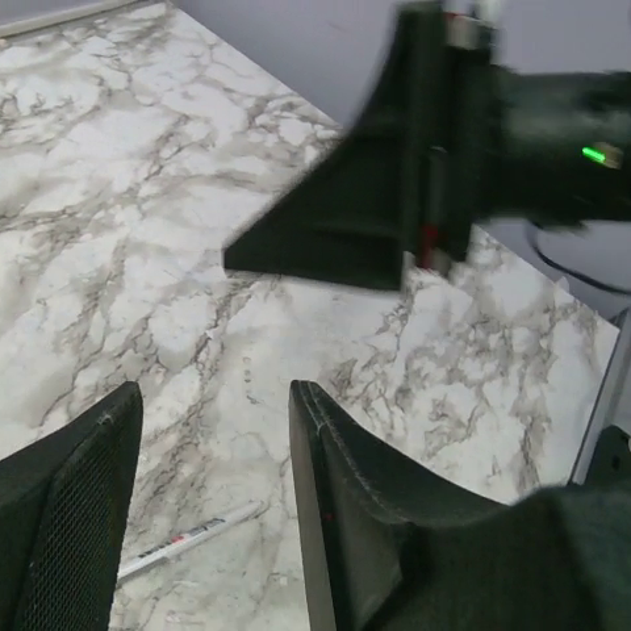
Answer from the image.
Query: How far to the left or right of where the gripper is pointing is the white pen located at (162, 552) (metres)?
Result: left 0.043
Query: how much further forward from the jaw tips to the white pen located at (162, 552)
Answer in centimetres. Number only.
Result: 3.7
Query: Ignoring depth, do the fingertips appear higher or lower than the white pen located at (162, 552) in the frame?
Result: higher
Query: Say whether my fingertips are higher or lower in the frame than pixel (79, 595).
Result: higher
